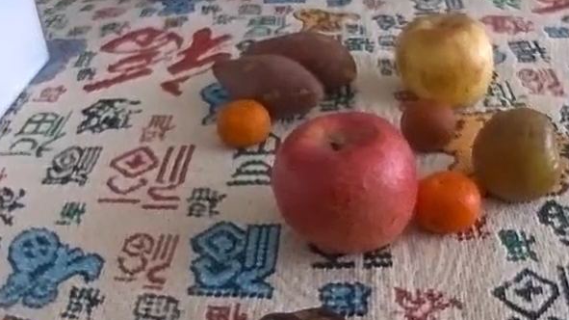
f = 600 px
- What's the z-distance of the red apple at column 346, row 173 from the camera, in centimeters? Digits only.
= 24.6
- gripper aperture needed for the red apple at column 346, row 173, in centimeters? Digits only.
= 6.3
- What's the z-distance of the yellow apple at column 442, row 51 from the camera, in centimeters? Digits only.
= 34.6
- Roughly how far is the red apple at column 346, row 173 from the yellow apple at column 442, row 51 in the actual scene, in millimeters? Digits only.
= 141
